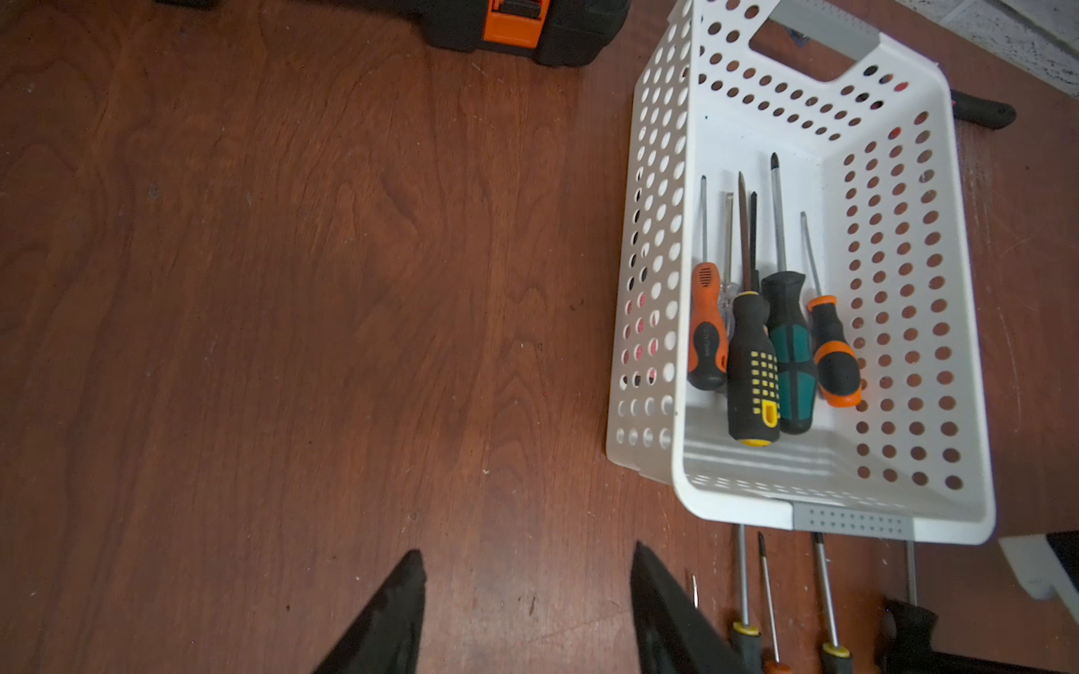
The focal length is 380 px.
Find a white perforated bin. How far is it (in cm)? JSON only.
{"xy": [885, 473], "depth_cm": 25.9}
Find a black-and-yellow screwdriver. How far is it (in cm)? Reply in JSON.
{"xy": [751, 359], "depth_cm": 23.6}
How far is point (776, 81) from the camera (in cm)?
28.3
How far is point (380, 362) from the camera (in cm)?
21.6
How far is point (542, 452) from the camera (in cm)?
23.2
